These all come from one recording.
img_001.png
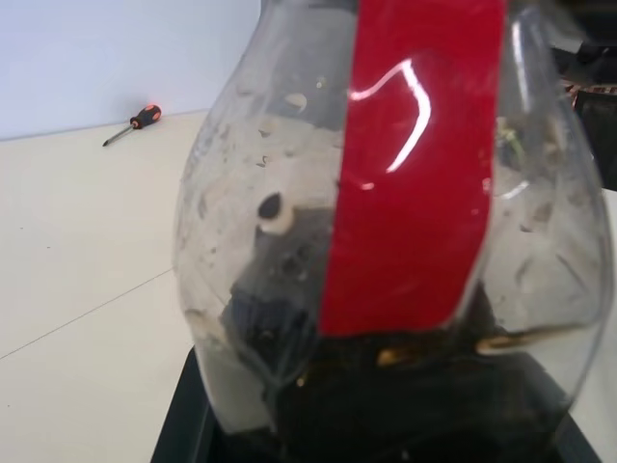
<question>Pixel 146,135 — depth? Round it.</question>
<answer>Looking through the camera, pixel 146,135 is about 60 centimeters away.</answer>
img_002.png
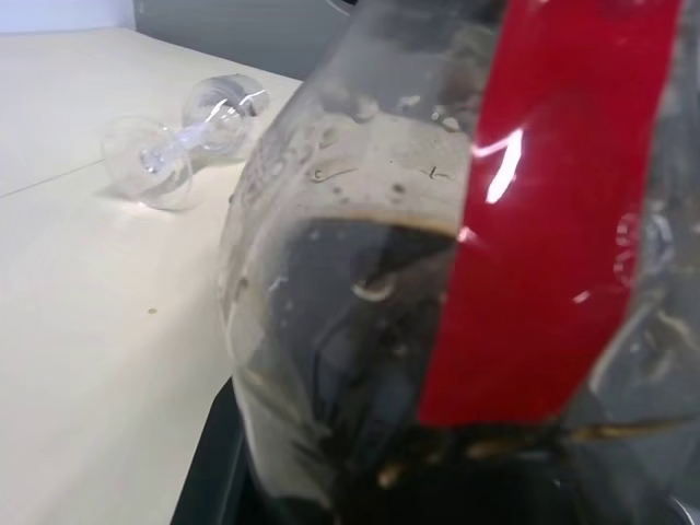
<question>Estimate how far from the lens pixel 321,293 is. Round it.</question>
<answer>In camera coordinates, pixel 321,293 has a depth of 11 centimeters.</answer>
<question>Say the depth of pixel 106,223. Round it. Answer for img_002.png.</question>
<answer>Measured from the camera, pixel 106,223 is 31 centimeters away.</answer>
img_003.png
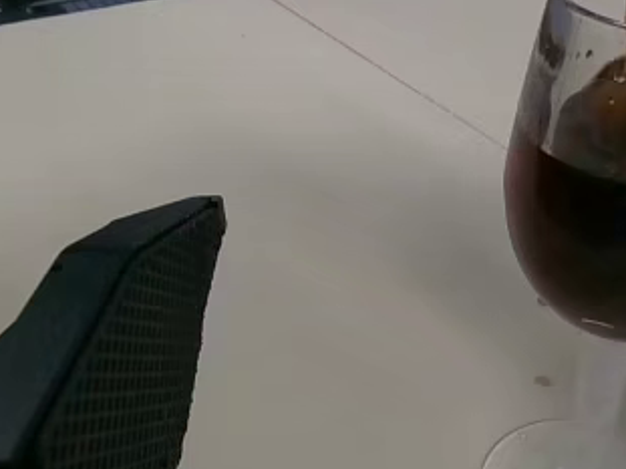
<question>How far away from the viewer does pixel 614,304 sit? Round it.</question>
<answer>From the viewpoint of this photo, pixel 614,304 is 20 centimeters away.</answer>
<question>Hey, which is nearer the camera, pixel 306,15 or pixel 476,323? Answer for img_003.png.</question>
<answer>Comparing pixel 306,15 with pixel 476,323, the nearer to the camera is pixel 476,323.</answer>
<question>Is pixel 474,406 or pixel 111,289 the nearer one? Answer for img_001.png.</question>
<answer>Depth-wise, of pixel 474,406 and pixel 111,289, the nearer is pixel 474,406.</answer>
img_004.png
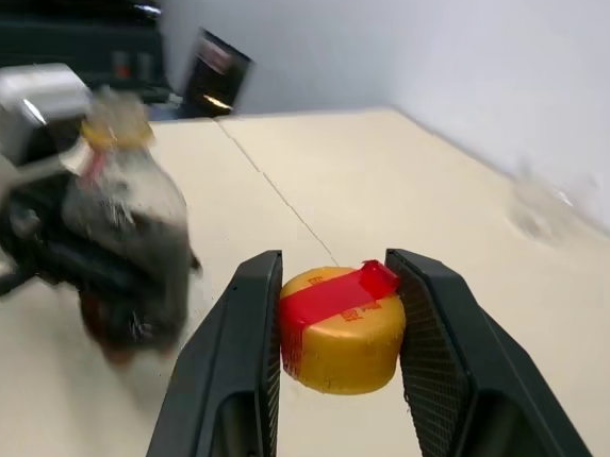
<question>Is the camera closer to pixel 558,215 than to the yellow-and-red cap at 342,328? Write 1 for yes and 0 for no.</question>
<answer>0</answer>
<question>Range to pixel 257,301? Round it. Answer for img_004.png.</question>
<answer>The range from the camera to pixel 257,301 is 7 centimeters.</answer>
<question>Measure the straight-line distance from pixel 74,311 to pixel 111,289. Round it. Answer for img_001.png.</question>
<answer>The real-world distance between pixel 74,311 and pixel 111,289 is approximately 3 centimeters.</answer>
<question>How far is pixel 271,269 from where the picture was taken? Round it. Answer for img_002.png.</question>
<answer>Pixel 271,269 appears at a camera distance of 12 centimeters.</answer>
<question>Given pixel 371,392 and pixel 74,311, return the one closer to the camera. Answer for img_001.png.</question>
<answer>Checking pixel 371,392 against pixel 74,311, the one with less depth is pixel 371,392.</answer>
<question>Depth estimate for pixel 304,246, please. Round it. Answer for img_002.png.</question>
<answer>The estimated depth of pixel 304,246 from the camera is 12 centimeters.</answer>
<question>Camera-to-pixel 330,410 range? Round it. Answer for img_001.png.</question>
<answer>Pixel 330,410 lies at roughly 6 centimeters from the camera.</answer>
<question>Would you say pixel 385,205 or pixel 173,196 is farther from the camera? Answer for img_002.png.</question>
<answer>Depth comparison of pixel 385,205 and pixel 173,196: the farther is pixel 173,196.</answer>
